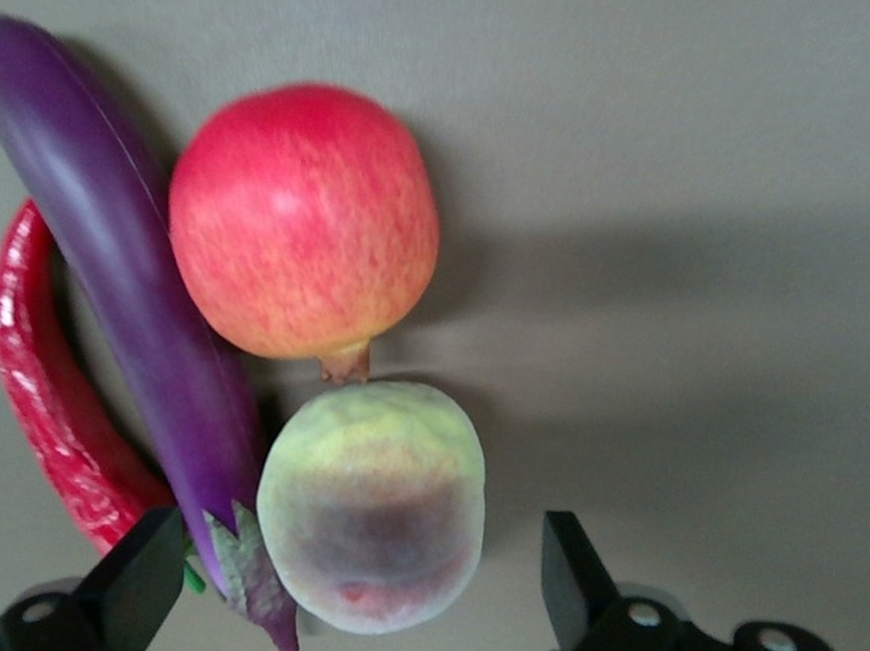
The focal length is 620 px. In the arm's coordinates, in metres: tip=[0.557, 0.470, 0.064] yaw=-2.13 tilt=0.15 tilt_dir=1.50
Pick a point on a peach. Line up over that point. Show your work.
Peach: pixel (371, 506)
Going straight down, the gripper lands at: (371, 515)
Error right in the picture ~ 0.001 m
Error up in the picture ~ 0.003 m
Picture right, in the arm's axes = (cos(yaw), sin(yaw)) = (cos(-2.13), sin(-2.13)) = (-0.531, -0.848)
Picture up, in the arm's axes = (-sin(yaw), cos(yaw)) = (0.848, -0.531)
Move = error right * picture right + error up * picture up = 0.001 * (-0.531, -0.848) + 0.003 * (0.848, -0.531) = (0.002, -0.002) m
Target = tip + move = (0.557, 0.470) + (0.002, -0.002) = (0.559, 0.468) m
Distance to move = sqrt(0.002**2 + (-0.002)**2) = 0.003 m
Lined up to begin with (within 0.02 m)? 0.003 < 0.02, so yes
